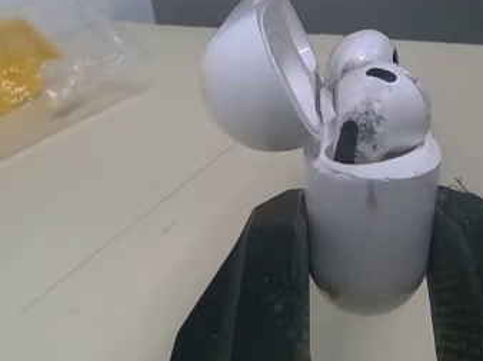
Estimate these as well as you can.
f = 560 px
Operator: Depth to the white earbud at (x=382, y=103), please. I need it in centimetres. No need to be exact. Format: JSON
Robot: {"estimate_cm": 8}
